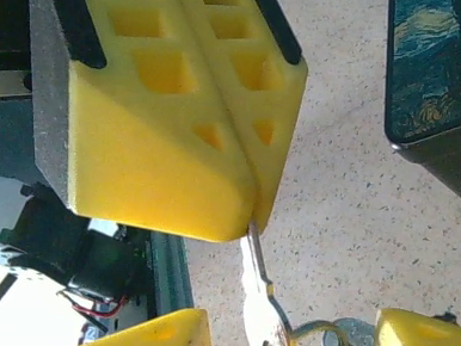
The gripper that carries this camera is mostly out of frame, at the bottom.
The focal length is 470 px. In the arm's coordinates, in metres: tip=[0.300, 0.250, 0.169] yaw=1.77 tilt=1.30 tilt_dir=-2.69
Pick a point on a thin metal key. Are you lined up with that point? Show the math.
Thin metal key: pixel (268, 327)
Spot straight below the gripper: (291, 332)
Offset right in the image ~ -0.004 m
Offset up in the image ~ 0.002 m
Image right, in the arm's axes = (cos(yaw), sin(yaw)) = (cos(1.77), sin(1.77)) = (-0.198, 0.980)
Image up, in the arm's axes = (-sin(yaw), cos(yaw)) = (-0.980, -0.198)
Move = offset right * image right + offset up * image up = -0.004 * (-0.198, 0.980) + 0.002 * (-0.980, -0.198) = (-0.001, -0.004) m
Target = tip + move = (0.300, 0.250) + (-0.001, -0.004) = (0.299, 0.246) m
Length of the move = sqrt((-0.001)**2 + (-0.004)**2) = 0.004 m
Lined up (within 0.02 m)? 0.004 < 0.02, so yes
